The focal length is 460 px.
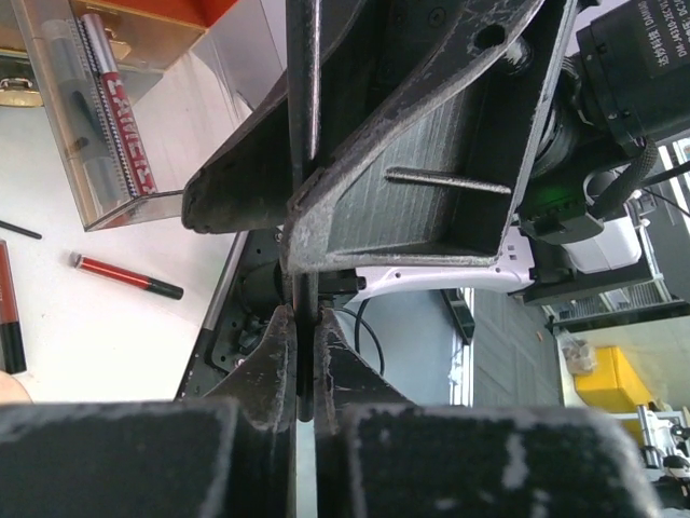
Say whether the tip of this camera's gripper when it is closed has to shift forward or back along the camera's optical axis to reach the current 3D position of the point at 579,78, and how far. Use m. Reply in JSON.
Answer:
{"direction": "forward", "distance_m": 0.057}

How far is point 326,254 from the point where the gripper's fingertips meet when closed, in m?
0.05

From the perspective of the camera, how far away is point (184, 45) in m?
0.38

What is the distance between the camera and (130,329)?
1.358ft

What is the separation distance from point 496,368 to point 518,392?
0.32 meters

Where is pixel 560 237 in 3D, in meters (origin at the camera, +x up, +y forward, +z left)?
(0.012, 0.275, -0.123)

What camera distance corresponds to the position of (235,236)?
544mm

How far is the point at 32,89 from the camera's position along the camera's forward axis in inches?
13.84

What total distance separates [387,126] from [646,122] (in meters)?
0.14

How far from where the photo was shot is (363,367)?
0.09m

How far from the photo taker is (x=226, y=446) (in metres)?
0.03

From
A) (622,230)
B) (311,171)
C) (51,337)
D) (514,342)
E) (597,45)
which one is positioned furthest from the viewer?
(514,342)

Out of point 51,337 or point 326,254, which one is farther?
point 51,337

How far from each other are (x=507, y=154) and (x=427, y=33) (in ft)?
0.16

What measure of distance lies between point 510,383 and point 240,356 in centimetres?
292.5

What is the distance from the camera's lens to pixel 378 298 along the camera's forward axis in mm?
740

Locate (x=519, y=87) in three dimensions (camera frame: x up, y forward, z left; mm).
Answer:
(51, 142, -52)

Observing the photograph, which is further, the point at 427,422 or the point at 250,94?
the point at 250,94

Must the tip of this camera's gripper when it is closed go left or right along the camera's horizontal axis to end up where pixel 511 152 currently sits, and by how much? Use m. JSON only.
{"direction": "right", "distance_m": 0.063}

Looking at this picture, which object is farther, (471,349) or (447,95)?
(471,349)

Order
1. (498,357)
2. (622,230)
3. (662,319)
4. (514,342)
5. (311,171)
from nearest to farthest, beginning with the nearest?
(311,171), (622,230), (498,357), (514,342), (662,319)

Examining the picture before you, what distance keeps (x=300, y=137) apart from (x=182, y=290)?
389 mm

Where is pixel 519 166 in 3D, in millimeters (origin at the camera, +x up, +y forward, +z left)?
(28, 145, -53)

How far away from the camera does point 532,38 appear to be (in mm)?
140

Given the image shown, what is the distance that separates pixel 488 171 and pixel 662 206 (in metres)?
0.84

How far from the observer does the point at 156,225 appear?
464mm

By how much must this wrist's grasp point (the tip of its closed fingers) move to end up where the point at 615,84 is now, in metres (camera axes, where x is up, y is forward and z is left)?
(0.090, 0.049, -0.123)
